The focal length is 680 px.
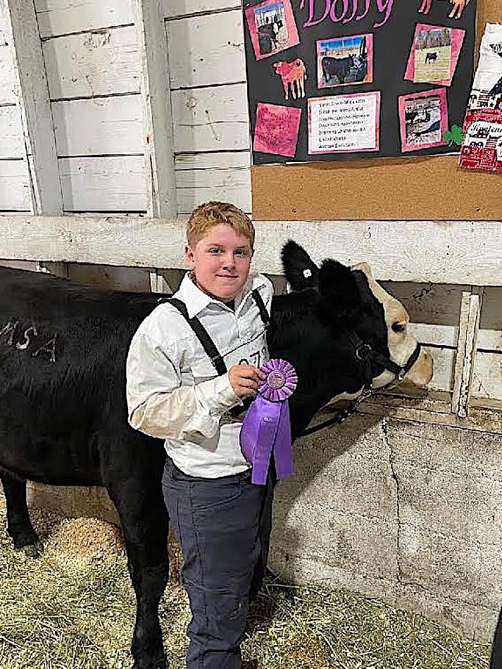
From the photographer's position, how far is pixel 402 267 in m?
2.51

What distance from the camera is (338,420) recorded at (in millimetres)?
2520

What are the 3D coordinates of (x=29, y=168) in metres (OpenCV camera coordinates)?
(-1.14, -0.85, 3.48)

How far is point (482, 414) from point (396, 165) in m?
0.98

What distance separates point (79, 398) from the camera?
2.42 meters

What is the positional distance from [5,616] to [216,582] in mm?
1477

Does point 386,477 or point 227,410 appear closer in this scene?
point 227,410

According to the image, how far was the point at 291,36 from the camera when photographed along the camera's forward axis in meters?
2.60

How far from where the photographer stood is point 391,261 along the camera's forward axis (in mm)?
2523

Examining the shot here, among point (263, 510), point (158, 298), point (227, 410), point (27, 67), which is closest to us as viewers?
point (227, 410)

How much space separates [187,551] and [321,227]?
4.35 feet

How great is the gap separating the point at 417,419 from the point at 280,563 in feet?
3.36

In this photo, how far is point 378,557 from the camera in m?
2.87

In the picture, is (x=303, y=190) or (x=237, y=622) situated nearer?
(x=237, y=622)

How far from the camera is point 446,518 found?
8.72ft

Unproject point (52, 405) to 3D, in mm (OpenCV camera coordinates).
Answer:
(-726, 259, 2455)

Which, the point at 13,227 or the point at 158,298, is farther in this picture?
the point at 13,227

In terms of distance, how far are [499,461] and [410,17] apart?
1604 mm

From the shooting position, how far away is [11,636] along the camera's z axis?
2813 mm

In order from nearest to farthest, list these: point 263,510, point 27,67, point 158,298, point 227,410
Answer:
point 227,410 → point 263,510 → point 158,298 → point 27,67

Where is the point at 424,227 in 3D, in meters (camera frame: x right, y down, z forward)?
(0.62, -0.38, 2.44)

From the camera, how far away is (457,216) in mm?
2420

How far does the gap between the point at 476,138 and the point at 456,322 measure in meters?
0.75
